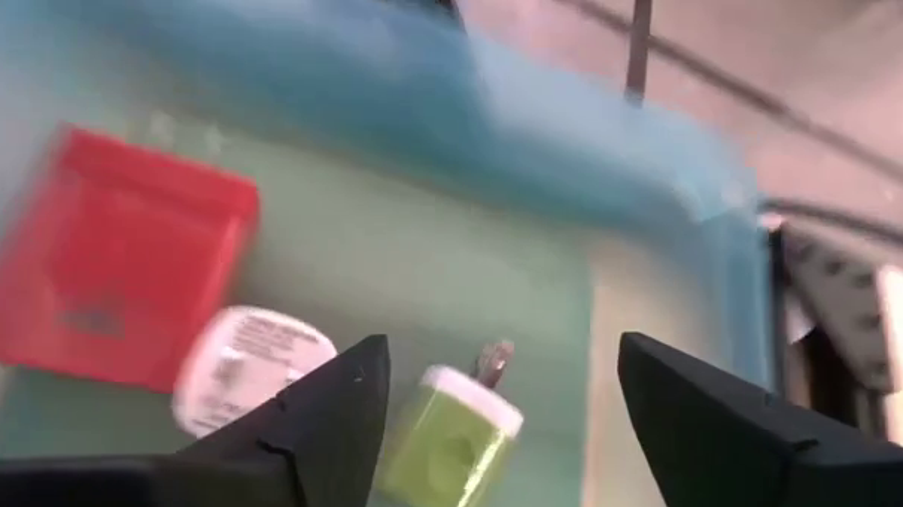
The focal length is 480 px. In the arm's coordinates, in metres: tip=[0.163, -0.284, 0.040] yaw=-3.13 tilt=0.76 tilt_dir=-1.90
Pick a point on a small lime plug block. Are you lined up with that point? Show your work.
Small lime plug block: pixel (456, 437)
Going straight down, the gripper lands at: (477, 368)
Error right in the image ~ -0.005 m
Error up in the image ~ -0.018 m
Image right, in the arm's axes = (cos(yaw), sin(yaw)) = (cos(-3.13), sin(-3.13)) = (-1.000, -0.012)
Image up, in the arm's axes = (-sin(yaw), cos(yaw)) = (0.012, -1.000)
Move = error right * image right + error up * image up = -0.005 * (-1.000, -0.012) + (-0.018) * (0.012, -1.000) = (0.005, 0.018) m
Goal = tip + move = (0.163, -0.284) + (0.005, 0.018) = (0.168, -0.266) m
Length of the move = sqrt(0.005**2 + 0.018**2) = 0.019 m
Lined up (within 0.02 m)? 0.019 < 0.02, so yes
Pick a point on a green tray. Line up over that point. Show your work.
Green tray: pixel (653, 300)
Going straight down, the gripper lands at: (477, 368)
Error right in the image ~ 0.084 m
Error up in the image ~ 0.036 m
Image right, in the arm's axes = (cos(yaw), sin(yaw)) = (cos(-3.13), sin(-3.13)) = (-1.000, -0.012)
Image up, in the arm's axes = (-sin(yaw), cos(yaw)) = (0.012, -1.000)
Move = error right * image right + error up * image up = 0.084 * (-1.000, -0.012) + 0.036 * (0.012, -1.000) = (-0.084, -0.037) m
Goal = tip + move = (0.163, -0.284) + (-0.084, -0.037) = (0.079, -0.321) m
Length of the move = sqrt((-0.084)**2 + (-0.037)**2) = 0.092 m
Lined up already (within 0.02 m)? 0.092 >= 0.02, so no
